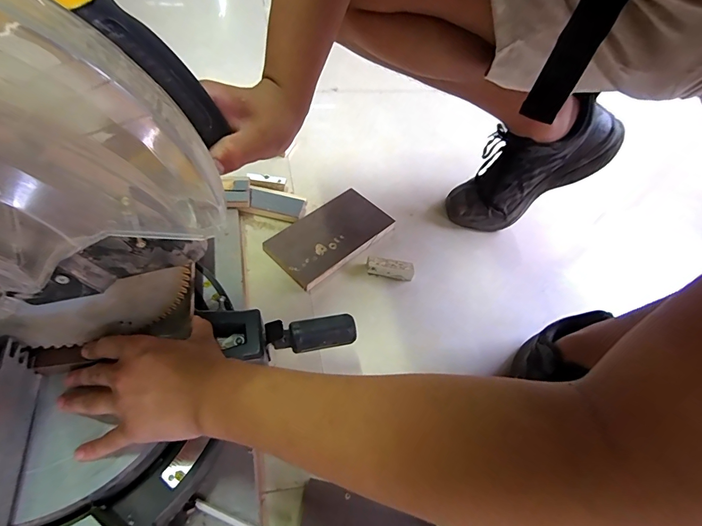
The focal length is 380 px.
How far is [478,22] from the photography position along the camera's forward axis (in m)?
0.423

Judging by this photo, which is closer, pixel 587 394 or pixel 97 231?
pixel 587 394

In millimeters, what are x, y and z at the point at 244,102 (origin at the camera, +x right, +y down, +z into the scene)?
(-87, -129, 305)

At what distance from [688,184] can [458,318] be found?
640mm

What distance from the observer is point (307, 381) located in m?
0.244

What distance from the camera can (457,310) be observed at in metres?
0.591

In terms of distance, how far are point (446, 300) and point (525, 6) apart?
0.371 metres

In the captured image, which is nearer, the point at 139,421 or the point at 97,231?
the point at 97,231

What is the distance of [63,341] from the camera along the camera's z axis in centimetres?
33.4

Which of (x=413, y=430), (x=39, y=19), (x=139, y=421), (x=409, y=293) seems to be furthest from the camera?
(x=409, y=293)

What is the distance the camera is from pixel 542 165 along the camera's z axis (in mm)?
609

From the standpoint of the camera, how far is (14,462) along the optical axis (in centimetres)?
28.8

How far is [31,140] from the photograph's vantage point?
0.558ft

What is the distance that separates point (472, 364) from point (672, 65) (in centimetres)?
38.0

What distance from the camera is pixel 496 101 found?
0.533 m

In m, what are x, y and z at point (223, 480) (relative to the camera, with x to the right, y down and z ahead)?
(-0.137, 0.233, 0.382)

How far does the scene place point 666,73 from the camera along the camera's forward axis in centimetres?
40.1

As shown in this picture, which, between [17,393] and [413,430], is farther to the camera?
[17,393]

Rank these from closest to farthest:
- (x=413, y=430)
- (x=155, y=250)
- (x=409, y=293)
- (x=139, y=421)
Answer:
(x=413, y=430)
(x=155, y=250)
(x=139, y=421)
(x=409, y=293)

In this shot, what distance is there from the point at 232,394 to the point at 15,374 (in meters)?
0.216

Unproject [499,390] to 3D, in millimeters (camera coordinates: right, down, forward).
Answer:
(73, 64, 191)

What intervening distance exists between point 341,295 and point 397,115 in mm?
515

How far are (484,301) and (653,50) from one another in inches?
13.70
